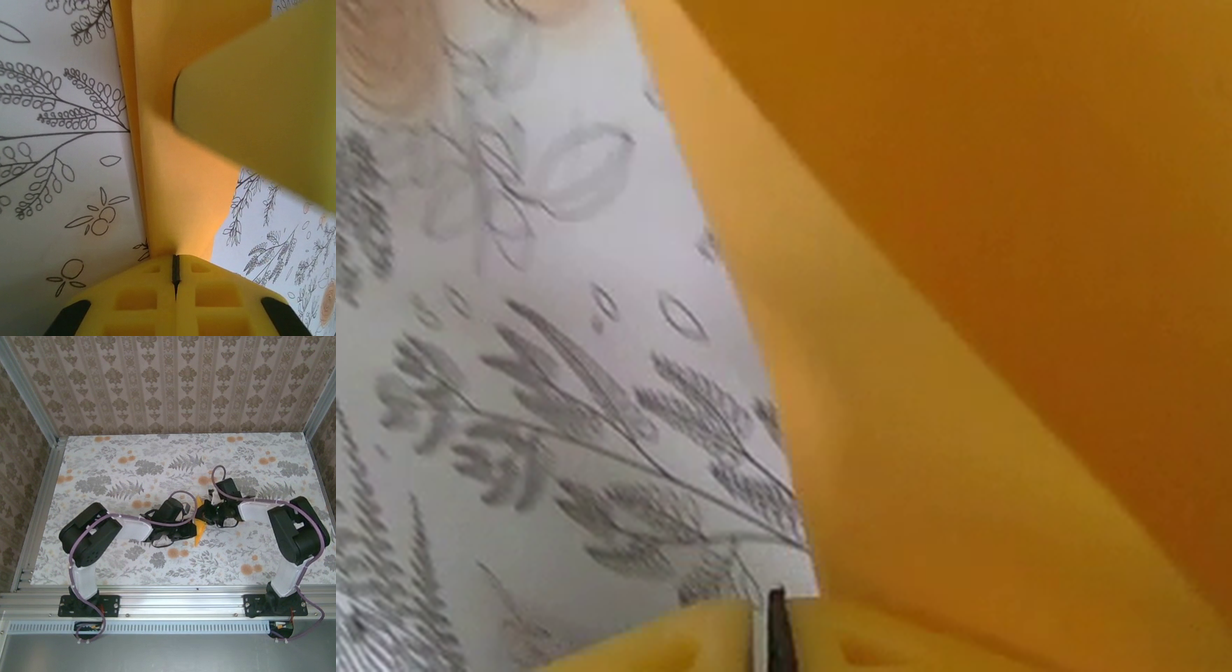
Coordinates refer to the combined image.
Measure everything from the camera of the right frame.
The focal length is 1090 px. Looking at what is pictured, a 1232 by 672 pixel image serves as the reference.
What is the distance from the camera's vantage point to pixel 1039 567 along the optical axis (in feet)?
0.248

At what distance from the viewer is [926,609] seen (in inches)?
3.29

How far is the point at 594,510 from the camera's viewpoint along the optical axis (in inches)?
5.74

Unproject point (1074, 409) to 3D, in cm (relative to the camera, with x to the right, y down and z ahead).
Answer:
(1.9, 0.5, 7.1)

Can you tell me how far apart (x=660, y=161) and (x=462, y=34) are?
36 mm

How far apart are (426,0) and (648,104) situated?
0.138 feet

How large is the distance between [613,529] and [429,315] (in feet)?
0.144

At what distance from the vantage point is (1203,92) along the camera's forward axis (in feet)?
0.219

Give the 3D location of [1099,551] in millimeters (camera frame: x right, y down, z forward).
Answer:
(21, 14, 73)

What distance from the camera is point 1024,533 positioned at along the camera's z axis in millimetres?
75

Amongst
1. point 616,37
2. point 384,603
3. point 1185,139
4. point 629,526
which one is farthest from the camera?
point 384,603

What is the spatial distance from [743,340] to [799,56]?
0.143 ft

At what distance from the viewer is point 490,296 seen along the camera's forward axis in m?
0.145

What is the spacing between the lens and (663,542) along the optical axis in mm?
137

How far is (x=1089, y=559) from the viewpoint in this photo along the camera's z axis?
0.242 feet

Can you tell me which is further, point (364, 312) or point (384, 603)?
point (384, 603)

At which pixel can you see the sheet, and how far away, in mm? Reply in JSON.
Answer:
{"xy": [1114, 15], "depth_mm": 68}

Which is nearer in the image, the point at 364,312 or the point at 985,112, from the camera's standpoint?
the point at 985,112
